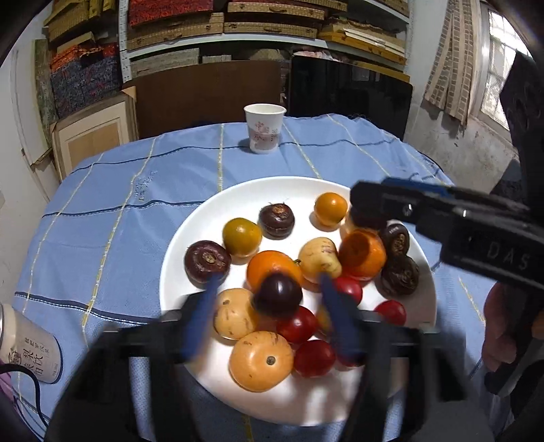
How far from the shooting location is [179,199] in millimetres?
273

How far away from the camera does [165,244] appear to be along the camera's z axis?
217mm

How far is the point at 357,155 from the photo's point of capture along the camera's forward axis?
39.8cm

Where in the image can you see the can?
(29, 343)

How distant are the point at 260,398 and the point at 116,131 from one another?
4.168 feet

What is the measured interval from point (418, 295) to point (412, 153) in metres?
0.434

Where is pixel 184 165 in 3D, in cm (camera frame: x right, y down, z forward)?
(-14.9, -10.4, 33.7)

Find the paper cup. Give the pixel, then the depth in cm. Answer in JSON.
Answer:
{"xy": [264, 127], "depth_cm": 33.1}

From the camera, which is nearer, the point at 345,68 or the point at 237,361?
the point at 237,361

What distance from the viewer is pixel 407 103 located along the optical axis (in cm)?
114.3

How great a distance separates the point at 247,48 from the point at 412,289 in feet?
4.380

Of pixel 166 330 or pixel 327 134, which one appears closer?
pixel 166 330

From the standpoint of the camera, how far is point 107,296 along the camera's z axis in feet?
0.535

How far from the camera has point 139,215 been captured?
0.811 ft

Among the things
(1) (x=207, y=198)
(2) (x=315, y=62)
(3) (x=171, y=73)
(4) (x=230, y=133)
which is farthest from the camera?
(2) (x=315, y=62)

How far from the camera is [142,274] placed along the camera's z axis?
188mm

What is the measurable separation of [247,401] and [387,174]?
41.5 centimetres

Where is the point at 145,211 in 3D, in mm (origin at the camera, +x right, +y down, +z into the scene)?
(-169, -17, 251)

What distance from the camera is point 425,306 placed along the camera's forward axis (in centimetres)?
14.5
